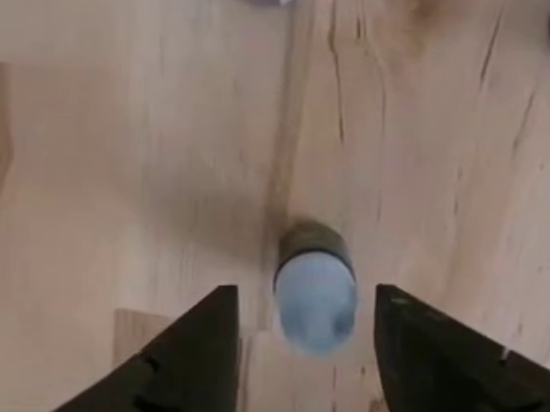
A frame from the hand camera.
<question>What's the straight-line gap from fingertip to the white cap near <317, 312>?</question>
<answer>0.3 inches</answer>
